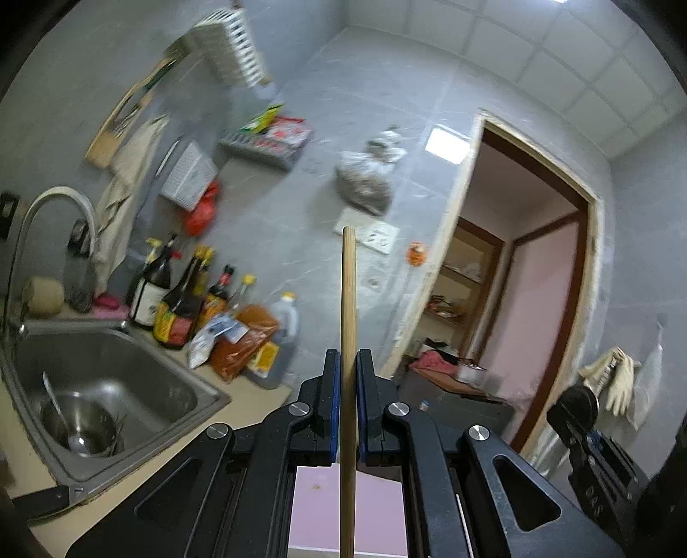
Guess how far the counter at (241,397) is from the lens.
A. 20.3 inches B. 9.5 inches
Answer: A
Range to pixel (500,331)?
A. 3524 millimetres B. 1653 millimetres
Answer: B
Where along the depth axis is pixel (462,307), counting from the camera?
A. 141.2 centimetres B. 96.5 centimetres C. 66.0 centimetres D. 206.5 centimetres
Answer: D
